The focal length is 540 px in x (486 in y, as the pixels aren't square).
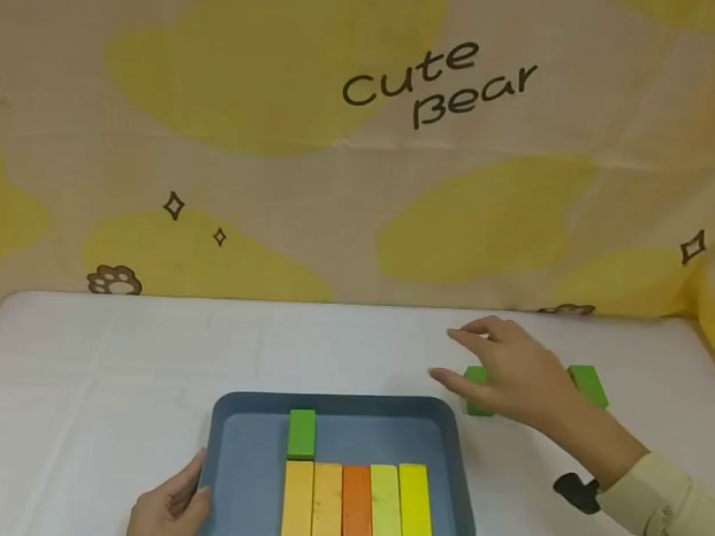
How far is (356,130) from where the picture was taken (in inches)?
22.93

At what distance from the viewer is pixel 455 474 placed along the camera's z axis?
1.868 ft

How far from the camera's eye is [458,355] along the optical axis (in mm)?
688

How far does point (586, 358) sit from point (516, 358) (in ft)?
0.918

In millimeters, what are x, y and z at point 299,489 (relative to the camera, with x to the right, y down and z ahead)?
(-59, 256, 540)

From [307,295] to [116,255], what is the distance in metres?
0.261

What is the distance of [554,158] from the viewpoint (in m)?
0.618

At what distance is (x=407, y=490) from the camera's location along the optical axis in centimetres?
55.3

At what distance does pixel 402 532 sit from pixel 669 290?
1.606 ft

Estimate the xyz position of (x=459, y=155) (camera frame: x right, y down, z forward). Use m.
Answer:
(0.108, -0.133, 0.615)

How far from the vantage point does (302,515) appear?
0.520 m

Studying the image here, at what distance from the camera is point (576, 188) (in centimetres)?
64.1

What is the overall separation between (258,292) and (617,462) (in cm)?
48.2

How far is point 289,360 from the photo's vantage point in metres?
0.671

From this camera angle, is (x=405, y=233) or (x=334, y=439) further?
(x=405, y=233)

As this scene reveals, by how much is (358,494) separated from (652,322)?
50.9cm

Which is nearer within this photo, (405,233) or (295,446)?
(295,446)

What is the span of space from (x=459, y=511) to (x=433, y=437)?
0.092m

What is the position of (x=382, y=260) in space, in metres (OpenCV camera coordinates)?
(0.032, -0.009, 0.713)

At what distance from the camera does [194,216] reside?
65.5 centimetres
